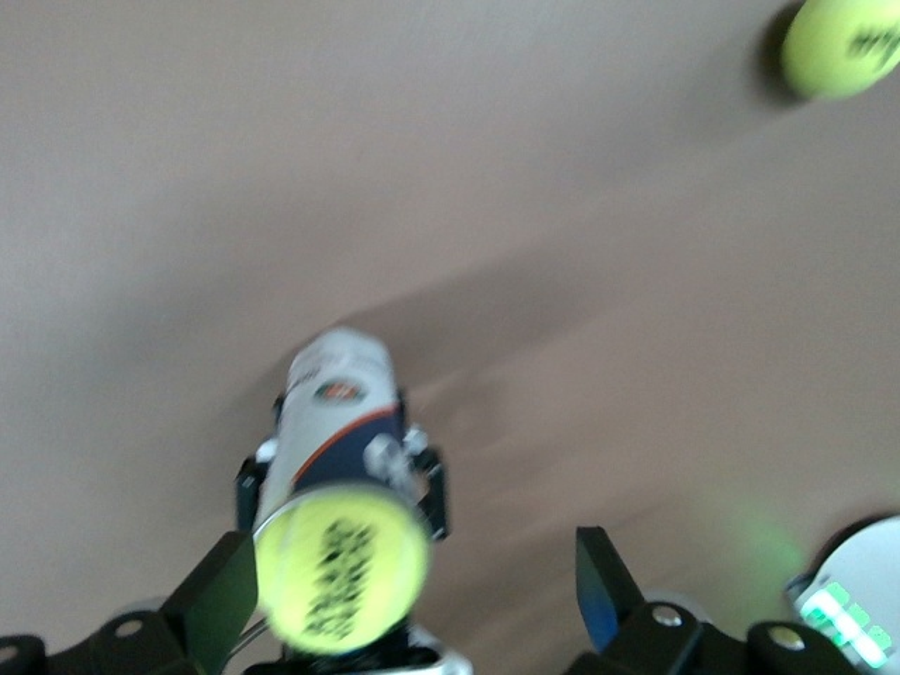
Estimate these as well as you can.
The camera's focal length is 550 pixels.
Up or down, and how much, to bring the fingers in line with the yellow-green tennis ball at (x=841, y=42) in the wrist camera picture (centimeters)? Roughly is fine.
22 cm up

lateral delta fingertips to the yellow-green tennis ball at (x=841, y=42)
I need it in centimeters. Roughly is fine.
24 cm to the right

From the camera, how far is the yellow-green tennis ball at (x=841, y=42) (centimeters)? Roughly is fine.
approx. 32 cm

